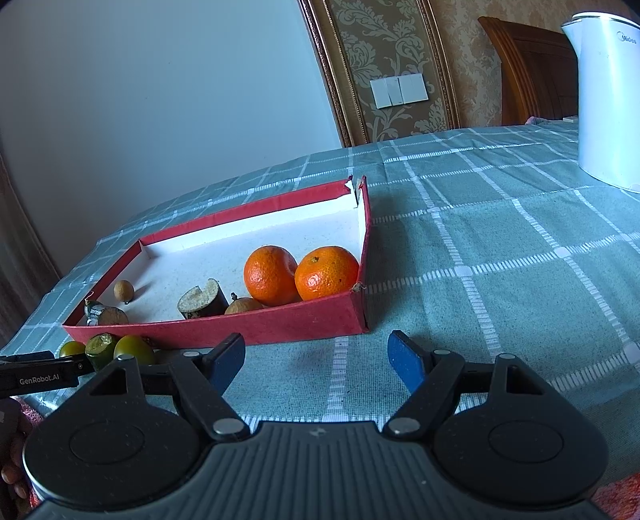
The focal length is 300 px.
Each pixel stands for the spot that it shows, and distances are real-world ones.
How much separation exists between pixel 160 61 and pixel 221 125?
0.306 meters

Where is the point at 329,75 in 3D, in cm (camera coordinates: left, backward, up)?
(-3.2, -68.3, 51.4)

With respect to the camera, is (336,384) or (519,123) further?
(519,123)

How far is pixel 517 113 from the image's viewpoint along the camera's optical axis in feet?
2.429

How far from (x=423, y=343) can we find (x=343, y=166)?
39.4cm

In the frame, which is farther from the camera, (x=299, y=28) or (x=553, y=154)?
(x=299, y=28)

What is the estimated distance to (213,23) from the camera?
0.613 metres

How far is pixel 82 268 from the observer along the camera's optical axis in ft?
1.618

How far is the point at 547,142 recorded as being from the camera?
1.246 ft

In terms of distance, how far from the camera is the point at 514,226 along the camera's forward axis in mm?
219

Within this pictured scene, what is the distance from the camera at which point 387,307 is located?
0.617 ft

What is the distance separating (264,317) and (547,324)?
0.167 m

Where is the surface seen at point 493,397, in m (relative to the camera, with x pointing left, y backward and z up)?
(-0.044, -0.061, -0.033)

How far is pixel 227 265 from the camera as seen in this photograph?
0.294 m

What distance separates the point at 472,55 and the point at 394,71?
350mm

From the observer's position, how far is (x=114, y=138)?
74.1cm

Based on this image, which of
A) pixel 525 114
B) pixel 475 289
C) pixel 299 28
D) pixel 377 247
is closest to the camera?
pixel 475 289
